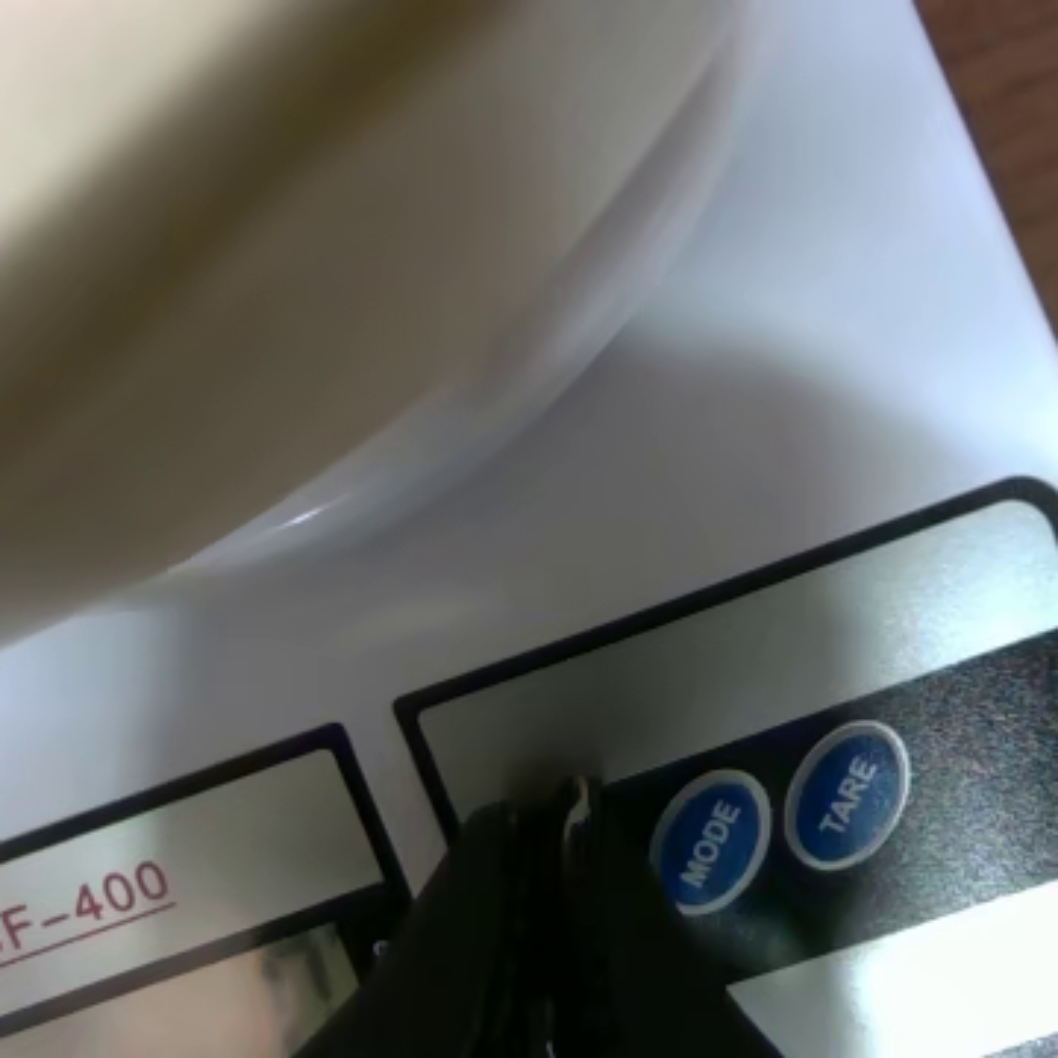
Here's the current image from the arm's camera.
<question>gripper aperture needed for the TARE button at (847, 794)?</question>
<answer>1.1 cm.</answer>
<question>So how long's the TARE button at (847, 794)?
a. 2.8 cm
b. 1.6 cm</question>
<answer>b.</answer>
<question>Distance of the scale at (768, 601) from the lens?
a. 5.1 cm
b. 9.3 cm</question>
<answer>b.</answer>
